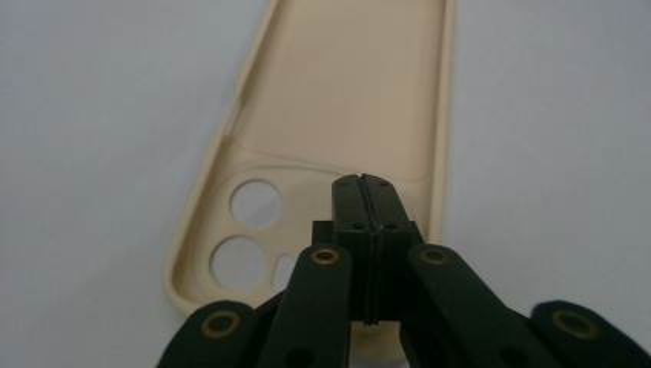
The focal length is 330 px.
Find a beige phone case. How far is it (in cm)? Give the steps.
Position in the image: (338, 115)
Opposite edges: (208, 150), (444, 163)
Size in pixels = √((444 - 208)² + (163 - 150)²) = 236 px
Real size ≈ 8.8 cm
Distance from the camera = focal length · real size / size in pixels = 330 · 8.8 / 236 = 12.3 cm
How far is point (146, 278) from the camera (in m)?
0.106
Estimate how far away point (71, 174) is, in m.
0.120
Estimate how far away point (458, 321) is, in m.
0.052
